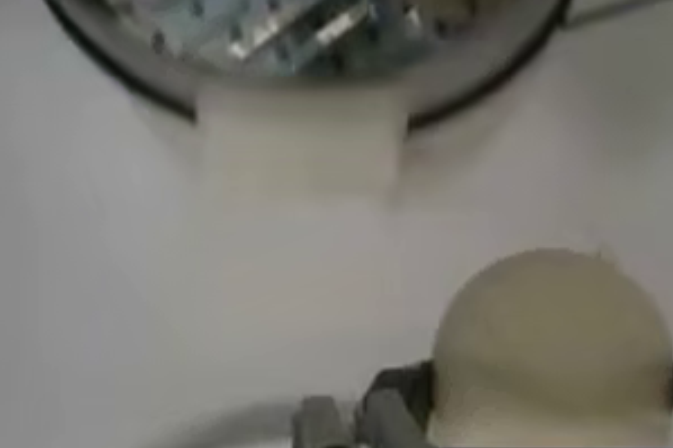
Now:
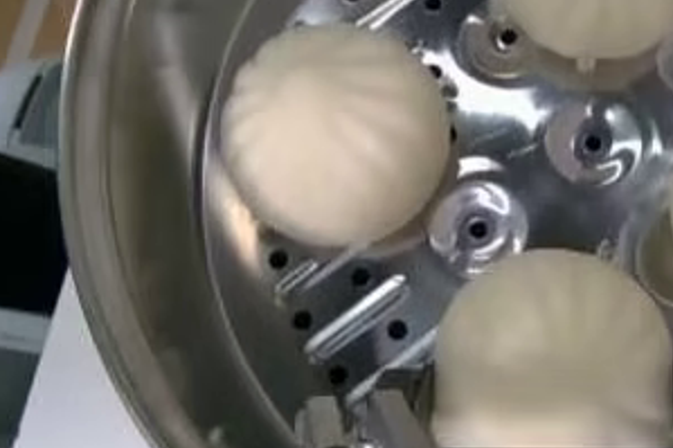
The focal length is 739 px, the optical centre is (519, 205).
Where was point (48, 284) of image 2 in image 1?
out of view
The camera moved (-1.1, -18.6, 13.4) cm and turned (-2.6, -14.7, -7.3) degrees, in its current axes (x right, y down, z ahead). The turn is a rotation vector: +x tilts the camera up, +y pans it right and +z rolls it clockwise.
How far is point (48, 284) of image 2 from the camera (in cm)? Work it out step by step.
In image 1: out of view, so can't triangulate
Depth by eye ≈ 84.9 cm
